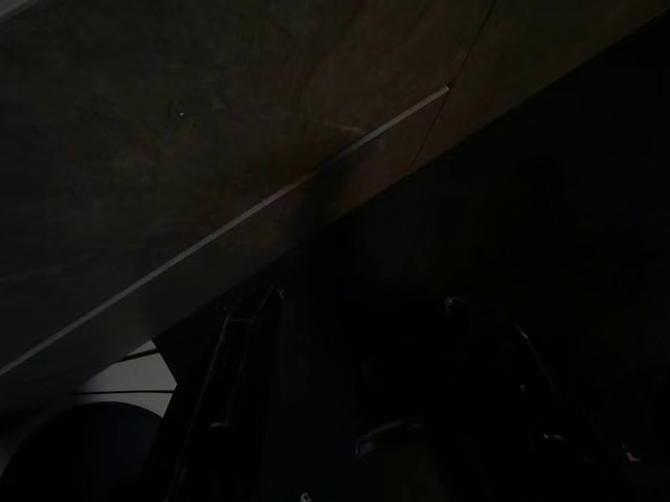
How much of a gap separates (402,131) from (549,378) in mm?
370

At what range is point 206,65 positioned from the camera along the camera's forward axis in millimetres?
170

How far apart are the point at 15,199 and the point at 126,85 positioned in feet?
0.233

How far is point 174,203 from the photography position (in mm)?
259

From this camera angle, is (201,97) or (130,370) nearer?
(201,97)

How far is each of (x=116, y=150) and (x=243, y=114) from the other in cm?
6.5

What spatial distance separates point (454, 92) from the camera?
404 millimetres

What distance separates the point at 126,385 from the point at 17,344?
393 mm

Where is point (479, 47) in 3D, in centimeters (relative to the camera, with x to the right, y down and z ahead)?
(11.5, -16.1, 33.9)

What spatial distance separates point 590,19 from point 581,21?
0.071 feet

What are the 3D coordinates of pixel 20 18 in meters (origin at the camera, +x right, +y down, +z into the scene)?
(-0.085, -0.062, 0.113)

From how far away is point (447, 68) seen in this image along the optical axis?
339 mm

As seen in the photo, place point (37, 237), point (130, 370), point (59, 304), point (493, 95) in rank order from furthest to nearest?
1. point (130, 370)
2. point (493, 95)
3. point (59, 304)
4. point (37, 237)

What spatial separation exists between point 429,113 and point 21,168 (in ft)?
1.141

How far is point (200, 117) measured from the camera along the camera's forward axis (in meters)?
0.198

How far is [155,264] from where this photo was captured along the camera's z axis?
1.102 ft

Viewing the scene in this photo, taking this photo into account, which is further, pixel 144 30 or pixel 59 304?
pixel 59 304

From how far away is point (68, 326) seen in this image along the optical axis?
1.118 feet

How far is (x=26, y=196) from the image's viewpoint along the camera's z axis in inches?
6.92

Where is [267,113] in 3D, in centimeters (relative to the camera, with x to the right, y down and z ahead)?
(-3.8, -7.4, 23.4)

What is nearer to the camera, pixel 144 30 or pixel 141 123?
pixel 144 30

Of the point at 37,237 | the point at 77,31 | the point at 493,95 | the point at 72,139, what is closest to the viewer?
the point at 77,31

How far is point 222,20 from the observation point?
15.4 centimetres
